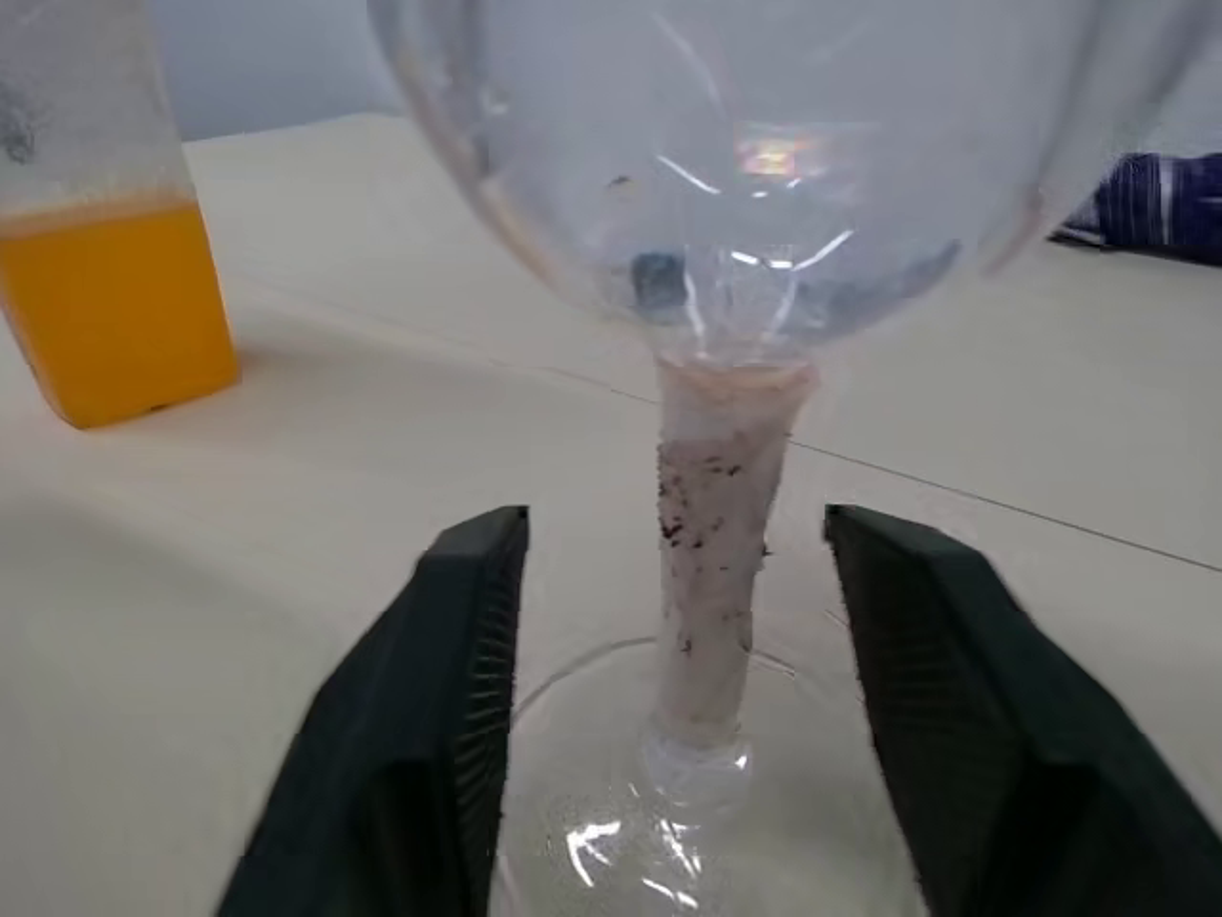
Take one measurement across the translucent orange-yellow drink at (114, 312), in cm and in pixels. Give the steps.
True span ~ 6.4 cm
Endpoints: (89, 208), (139, 414)
Apparent span = sqrt((139 - 89)**2 + (414 - 208)**2) = 212 px
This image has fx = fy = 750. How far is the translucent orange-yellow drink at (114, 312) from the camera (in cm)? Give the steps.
Depth = focal length * true span / apparent span = 750 * 6.4 / 212 = 22.6 cm
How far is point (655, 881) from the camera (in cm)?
11.6
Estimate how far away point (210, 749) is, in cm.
13.4
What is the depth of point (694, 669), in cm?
10.5
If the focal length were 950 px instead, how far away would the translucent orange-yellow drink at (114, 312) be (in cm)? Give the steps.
Depth = focal length * true span / apparent span = 950 * 6.4 / 212 = 28.7 cm
